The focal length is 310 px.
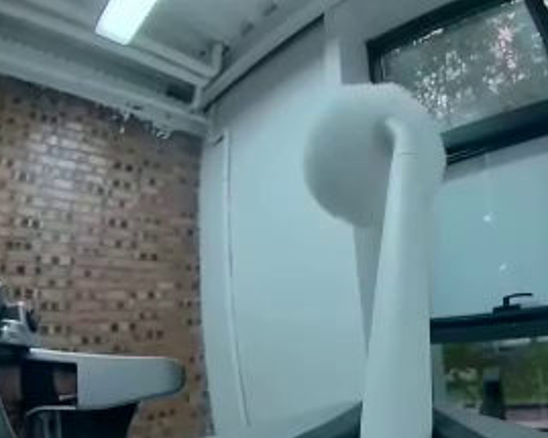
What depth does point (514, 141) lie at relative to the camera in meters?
1.306

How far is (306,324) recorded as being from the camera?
5.923ft

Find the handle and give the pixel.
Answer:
(388,428)

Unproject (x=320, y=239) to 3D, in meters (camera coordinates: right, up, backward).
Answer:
(0.266, -0.118, -1.813)

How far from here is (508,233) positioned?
125.6 centimetres

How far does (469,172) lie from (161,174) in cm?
262.2

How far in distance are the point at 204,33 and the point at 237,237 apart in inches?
72.13

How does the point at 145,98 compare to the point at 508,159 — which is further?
the point at 145,98

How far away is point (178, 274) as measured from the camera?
2868 mm

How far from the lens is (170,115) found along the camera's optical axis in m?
3.137

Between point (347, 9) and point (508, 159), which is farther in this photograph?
point (347, 9)

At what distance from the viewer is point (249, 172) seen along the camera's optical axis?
2.552 metres

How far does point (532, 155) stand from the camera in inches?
47.81

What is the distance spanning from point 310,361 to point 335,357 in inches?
8.00

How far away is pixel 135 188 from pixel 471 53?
2.831m

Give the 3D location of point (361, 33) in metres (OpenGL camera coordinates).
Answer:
(0.583, 1.461, -2.196)

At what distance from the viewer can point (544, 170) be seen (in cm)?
115.6

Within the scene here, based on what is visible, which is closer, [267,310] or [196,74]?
[267,310]
